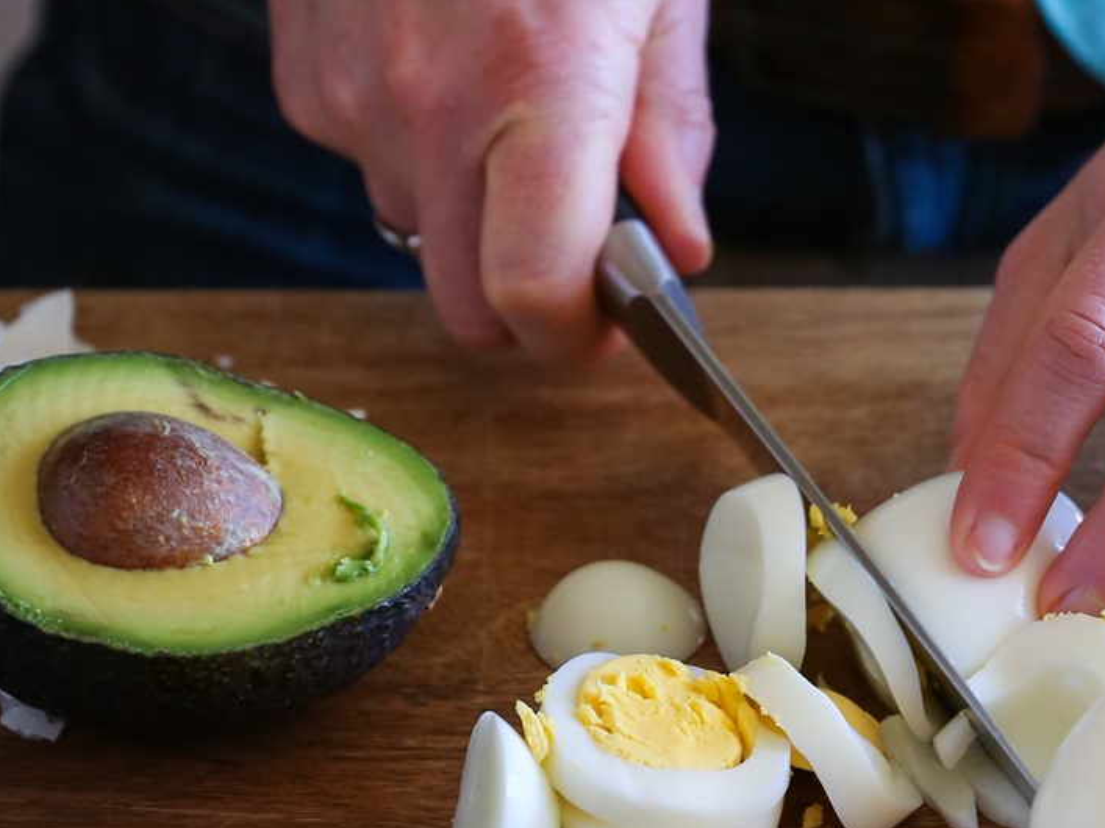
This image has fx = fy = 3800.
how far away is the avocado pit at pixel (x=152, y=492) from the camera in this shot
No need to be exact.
The estimated depth of the avocado pit at pixel (x=152, y=492) from the camera is 59cm.
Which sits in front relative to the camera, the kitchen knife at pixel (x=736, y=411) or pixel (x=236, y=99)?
Looking at the kitchen knife at pixel (x=736, y=411) and pixel (x=236, y=99), what sits nearer the lens is the kitchen knife at pixel (x=736, y=411).
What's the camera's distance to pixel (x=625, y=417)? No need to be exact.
Pixel (x=625, y=417) has a depth from the camera of 68cm.
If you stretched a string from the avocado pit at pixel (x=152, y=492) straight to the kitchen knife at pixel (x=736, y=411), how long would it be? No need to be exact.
A string stretched from the avocado pit at pixel (x=152, y=492) to the kitchen knife at pixel (x=736, y=411) would measure 10cm.
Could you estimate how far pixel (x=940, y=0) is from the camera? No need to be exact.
The distance from the camera to pixel (x=940, y=0) is 74cm.
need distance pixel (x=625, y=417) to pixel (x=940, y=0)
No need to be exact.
From pixel (x=625, y=417) to pixel (x=940, y=0) it is 11cm.
